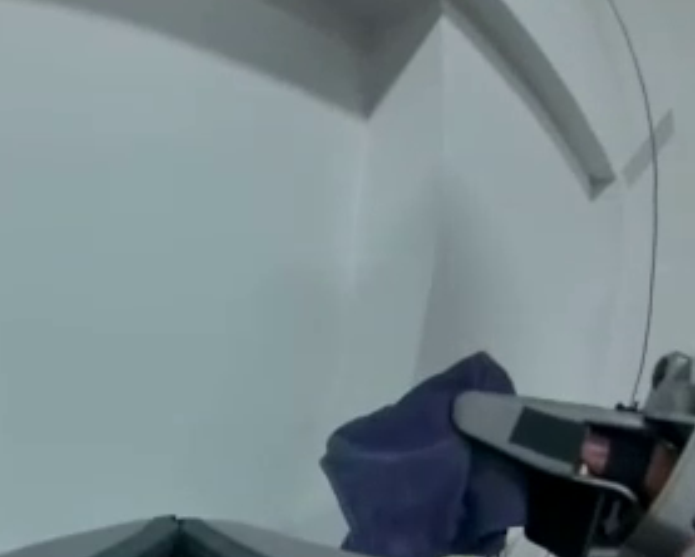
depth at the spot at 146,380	319mm
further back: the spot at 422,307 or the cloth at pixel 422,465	the spot at 422,307
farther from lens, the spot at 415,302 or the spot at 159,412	the spot at 415,302
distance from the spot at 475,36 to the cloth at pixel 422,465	537mm
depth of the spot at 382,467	210mm
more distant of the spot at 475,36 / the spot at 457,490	the spot at 475,36
